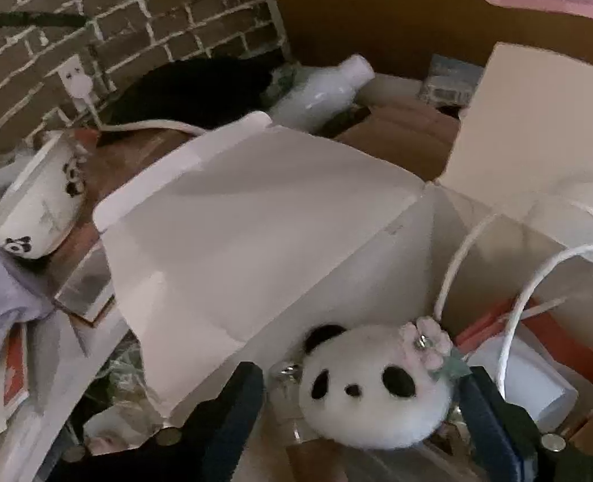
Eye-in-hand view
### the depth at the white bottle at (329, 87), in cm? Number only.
34.8

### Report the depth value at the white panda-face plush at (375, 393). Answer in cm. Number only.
10.6

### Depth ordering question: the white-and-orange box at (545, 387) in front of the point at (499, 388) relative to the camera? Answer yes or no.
No.

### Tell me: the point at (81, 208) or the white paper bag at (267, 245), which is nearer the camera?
white paper bag at (267, 245)

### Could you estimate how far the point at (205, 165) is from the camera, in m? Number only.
0.221

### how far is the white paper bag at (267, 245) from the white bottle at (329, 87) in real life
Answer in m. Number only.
0.268

